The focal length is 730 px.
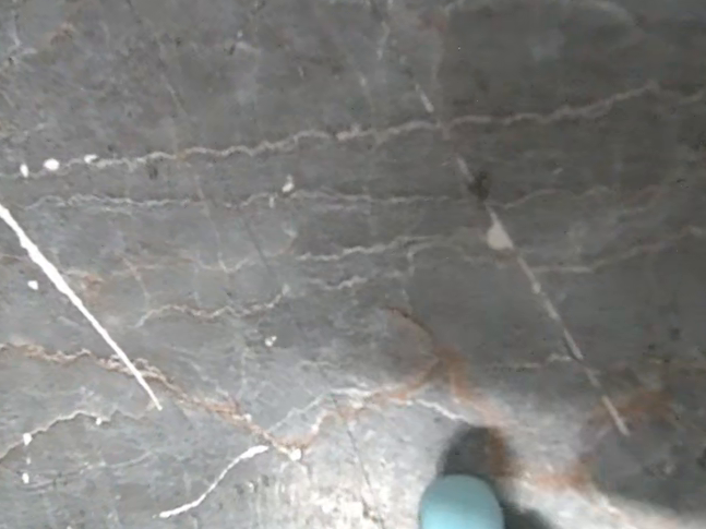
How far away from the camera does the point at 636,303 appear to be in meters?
0.115

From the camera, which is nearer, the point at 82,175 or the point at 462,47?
the point at 462,47

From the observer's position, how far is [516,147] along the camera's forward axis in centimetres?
11.7

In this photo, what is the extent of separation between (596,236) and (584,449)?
0.033 meters

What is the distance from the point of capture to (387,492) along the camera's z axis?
13.5 centimetres

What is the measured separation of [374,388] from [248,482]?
35 millimetres

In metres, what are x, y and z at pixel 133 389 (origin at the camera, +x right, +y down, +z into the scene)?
(-0.047, 0.025, 0.151)

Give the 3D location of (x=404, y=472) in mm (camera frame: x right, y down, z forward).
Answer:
(9, 36, 133)

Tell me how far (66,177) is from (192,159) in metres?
0.030

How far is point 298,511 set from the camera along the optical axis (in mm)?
142

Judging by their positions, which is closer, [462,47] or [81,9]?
[462,47]

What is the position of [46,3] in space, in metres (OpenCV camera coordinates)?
(-0.059, -0.046, 0.141)

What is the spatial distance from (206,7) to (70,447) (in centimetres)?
9.4

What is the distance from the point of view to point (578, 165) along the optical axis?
0.114 m

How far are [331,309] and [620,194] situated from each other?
5.1 cm

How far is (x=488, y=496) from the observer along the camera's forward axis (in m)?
0.124

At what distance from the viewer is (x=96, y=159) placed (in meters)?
0.144

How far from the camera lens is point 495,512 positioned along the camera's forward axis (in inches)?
4.81

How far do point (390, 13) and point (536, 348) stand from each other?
0.183ft

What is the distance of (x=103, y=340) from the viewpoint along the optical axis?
151 millimetres

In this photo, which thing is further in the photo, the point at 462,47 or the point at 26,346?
the point at 26,346
